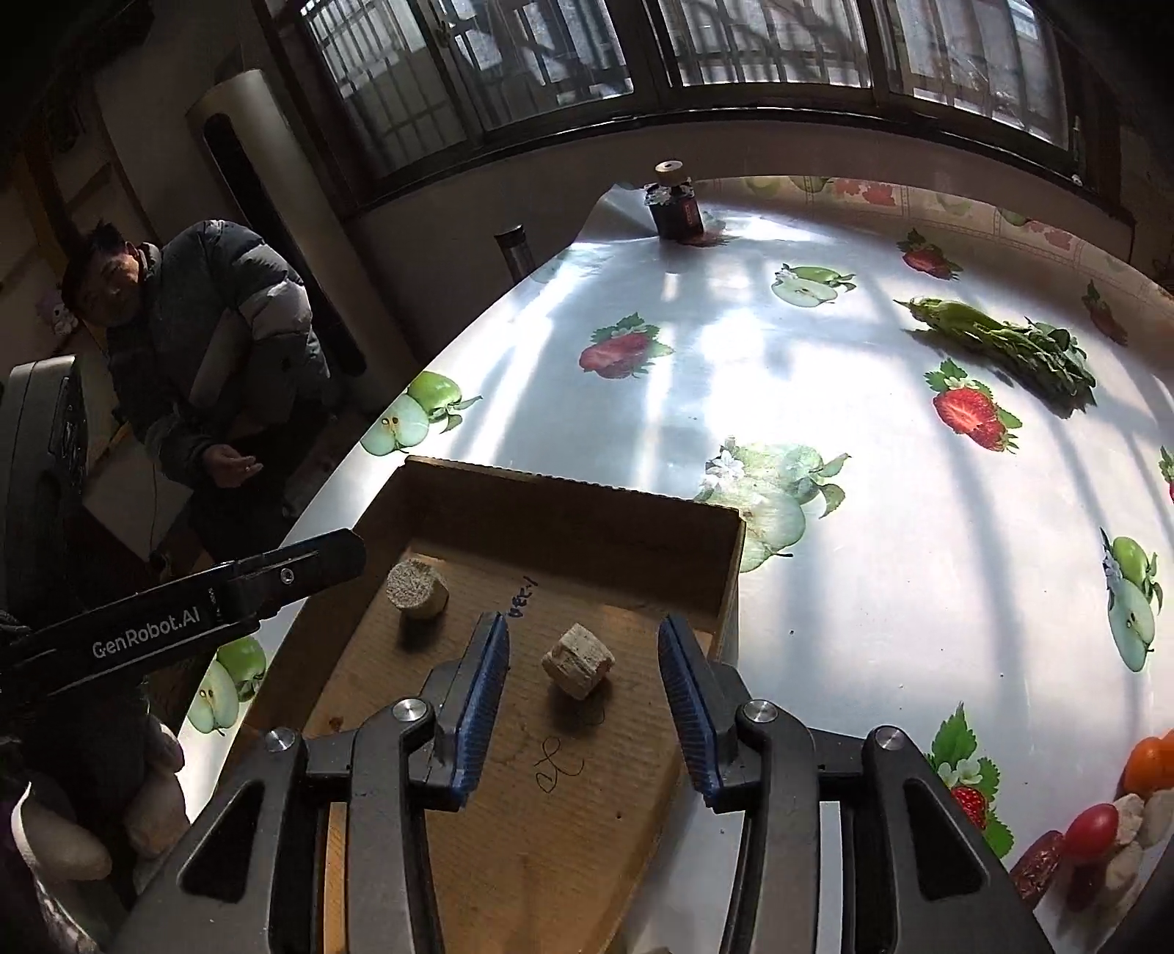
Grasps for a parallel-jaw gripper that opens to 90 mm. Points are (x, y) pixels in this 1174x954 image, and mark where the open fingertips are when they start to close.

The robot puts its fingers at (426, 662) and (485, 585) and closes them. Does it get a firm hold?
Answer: No

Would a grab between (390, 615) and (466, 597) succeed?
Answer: Yes

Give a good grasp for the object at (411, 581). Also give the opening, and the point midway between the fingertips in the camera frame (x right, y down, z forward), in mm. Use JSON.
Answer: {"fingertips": [[398, 633], [456, 564]], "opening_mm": 51, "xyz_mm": [-83, 50, 231]}

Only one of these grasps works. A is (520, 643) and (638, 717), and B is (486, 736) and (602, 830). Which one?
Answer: A

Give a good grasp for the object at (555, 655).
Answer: [[546, 707], [622, 630]]

